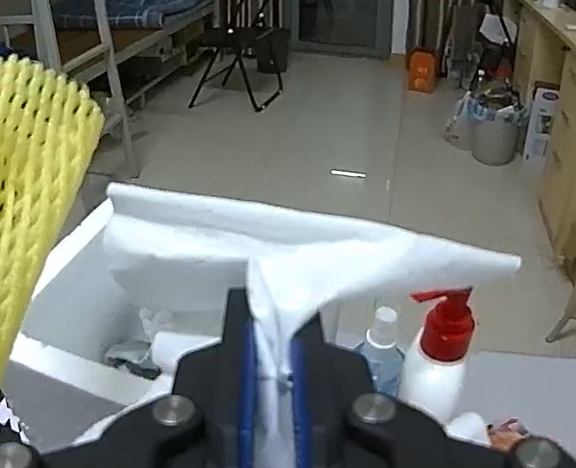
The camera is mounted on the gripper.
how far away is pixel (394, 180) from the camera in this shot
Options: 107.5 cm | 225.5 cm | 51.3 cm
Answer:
225.5 cm
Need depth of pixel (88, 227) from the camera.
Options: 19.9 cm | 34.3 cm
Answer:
34.3 cm
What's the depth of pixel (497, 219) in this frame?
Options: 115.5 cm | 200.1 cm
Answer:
200.1 cm
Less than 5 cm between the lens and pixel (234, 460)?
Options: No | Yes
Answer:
No
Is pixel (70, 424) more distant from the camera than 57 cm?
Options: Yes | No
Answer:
No
